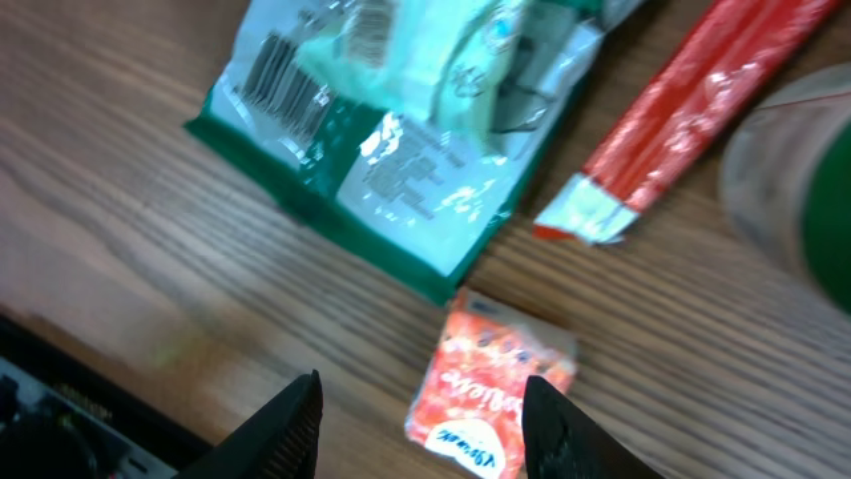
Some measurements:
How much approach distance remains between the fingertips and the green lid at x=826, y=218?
~11 millimetres
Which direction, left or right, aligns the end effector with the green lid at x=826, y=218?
Right
